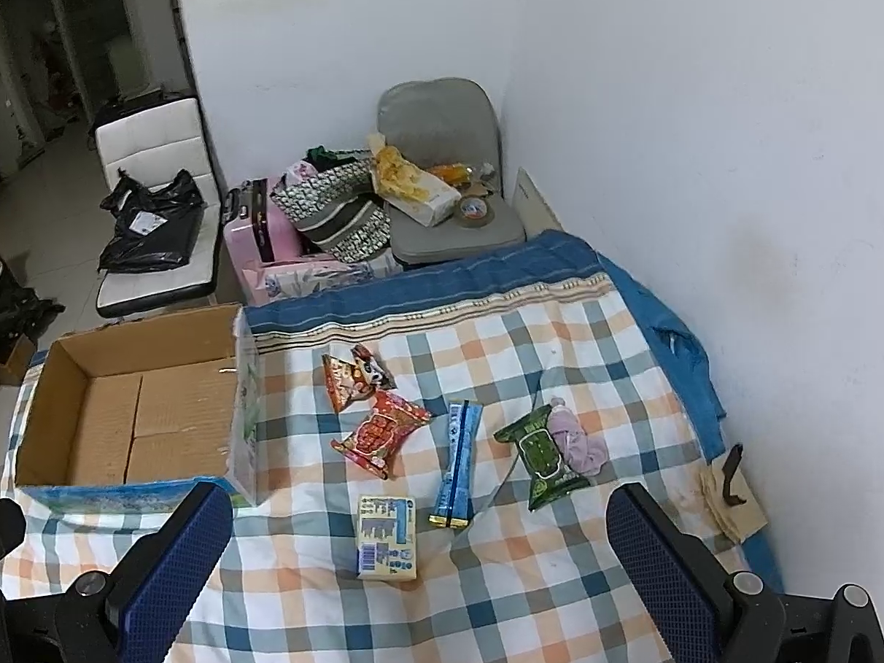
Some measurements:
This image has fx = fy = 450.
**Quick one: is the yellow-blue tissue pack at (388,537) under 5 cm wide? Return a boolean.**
false

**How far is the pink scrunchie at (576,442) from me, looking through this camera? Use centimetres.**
Maybe 54 cm.

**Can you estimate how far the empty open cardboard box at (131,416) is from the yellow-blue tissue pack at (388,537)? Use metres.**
My estimate is 0.43 m.

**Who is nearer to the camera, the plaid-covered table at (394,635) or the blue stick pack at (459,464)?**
The plaid-covered table is closest.

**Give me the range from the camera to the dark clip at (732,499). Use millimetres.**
495 mm from the camera.

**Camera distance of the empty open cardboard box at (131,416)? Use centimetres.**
It's about 57 cm away.

